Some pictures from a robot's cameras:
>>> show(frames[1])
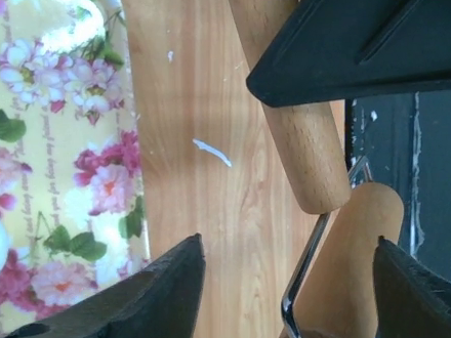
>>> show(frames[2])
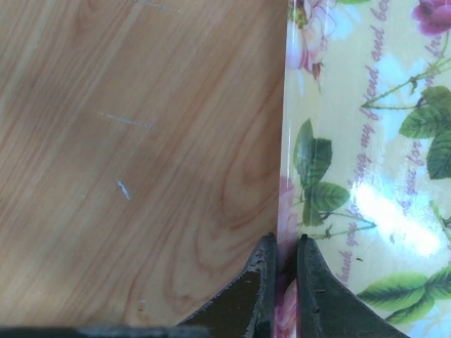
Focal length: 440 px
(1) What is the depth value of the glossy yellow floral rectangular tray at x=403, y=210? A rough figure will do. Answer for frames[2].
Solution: It's roughly 140mm from the lens.
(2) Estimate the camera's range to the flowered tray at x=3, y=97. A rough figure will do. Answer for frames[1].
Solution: I'd say 283mm.
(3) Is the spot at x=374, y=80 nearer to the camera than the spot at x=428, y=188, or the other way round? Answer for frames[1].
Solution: The spot at x=374, y=80 sits closer.
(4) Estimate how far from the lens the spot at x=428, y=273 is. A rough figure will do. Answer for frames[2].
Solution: 145mm, roughly.
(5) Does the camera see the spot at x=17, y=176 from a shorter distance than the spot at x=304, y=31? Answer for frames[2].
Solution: nope
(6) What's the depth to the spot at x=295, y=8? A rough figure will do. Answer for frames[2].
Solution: 115mm, roughly.
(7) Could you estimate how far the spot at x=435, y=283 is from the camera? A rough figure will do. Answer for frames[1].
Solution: The spot at x=435, y=283 sits about 95mm away.
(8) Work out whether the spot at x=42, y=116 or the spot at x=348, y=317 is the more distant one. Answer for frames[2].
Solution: Farther: the spot at x=42, y=116
